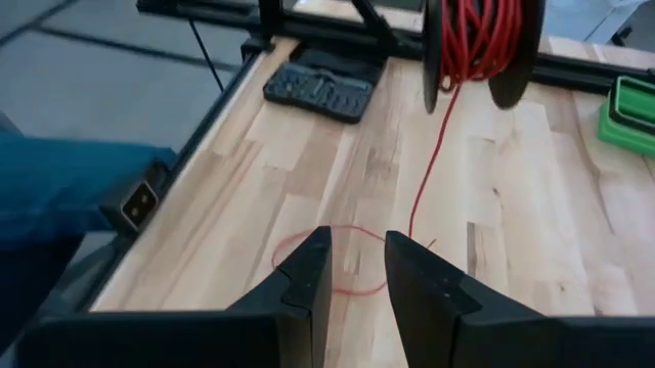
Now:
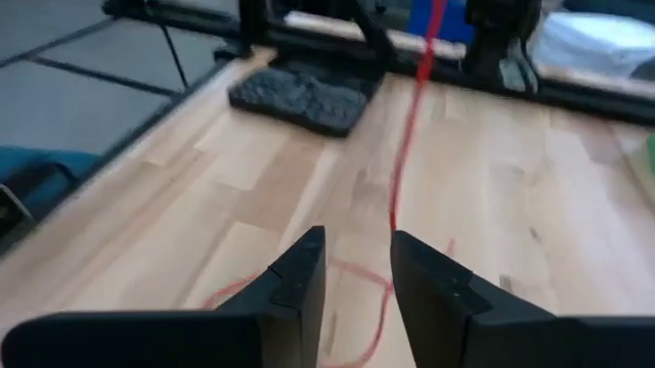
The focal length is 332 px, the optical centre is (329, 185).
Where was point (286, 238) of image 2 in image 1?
[322, 204]
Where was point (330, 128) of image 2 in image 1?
[345, 116]
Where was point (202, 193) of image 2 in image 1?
[260, 175]
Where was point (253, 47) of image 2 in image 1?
[274, 39]
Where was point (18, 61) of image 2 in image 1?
[26, 32]
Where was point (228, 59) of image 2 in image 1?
[256, 53]
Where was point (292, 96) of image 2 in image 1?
[314, 90]
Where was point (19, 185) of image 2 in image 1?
[150, 179]
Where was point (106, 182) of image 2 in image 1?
[192, 171]
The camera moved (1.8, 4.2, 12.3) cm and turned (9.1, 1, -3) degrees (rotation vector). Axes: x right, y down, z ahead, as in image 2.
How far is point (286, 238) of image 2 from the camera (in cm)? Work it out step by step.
In image 1: (322, 204)
Lens distortion: small
Without the rotation = (322, 204) rotated by (-9.1, -1, 3) degrees = (314, 257)
Shift in x = 314 - 286 = 28 px
Pixels from centre = 314 - 329 = -15 px
Depth = (focal length * move right - pixels from centre * move ahead) / shift = (332 * 1.8 - (-15) * 12.3) / 28 = (597.6 - (-184.5)) / 28 = 782.1 / 28 = 27.9 cm
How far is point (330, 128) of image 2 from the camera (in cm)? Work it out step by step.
In image 1: (345, 116)
Lens distortion: small
Without the rotation = (345, 116) rotated by (-9.1, -1, 3) degrees = (341, 170)
Shift in y = 170 - 128 = 42 px
Pixels from centre = 170 - 185 = -15 px
Depth = (focal length * move down - pixels from centre * move ahead) / shift = (332 * 4.2 - (-15) * 12.3) / 42 = (1394.4 - (-184.5)) / 42 = 1578.9 / 42 = 37.6 cm
